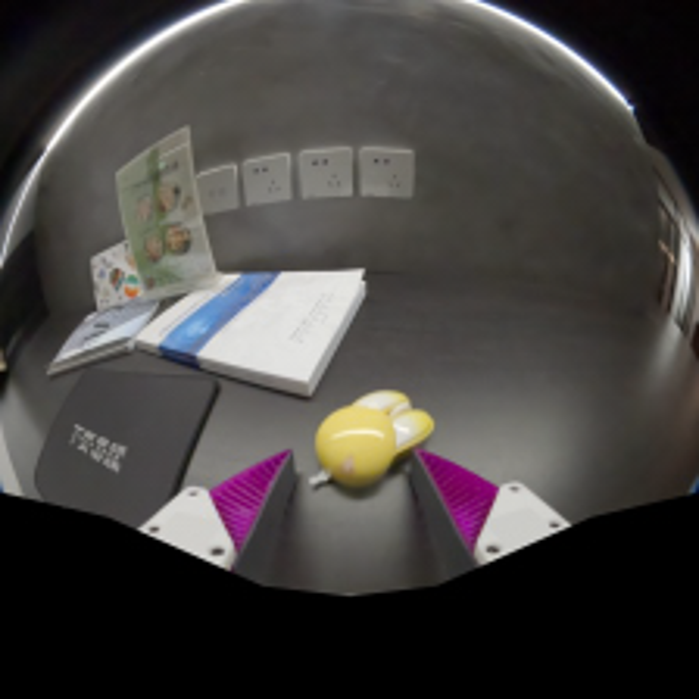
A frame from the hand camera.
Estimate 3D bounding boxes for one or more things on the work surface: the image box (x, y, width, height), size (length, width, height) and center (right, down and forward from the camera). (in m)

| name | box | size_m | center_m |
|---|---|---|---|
| yellow bunny mouse | [309, 390, 125, 97] | [0.097, 0.053, 0.039] | [0.015, 0.067, 0.191] |

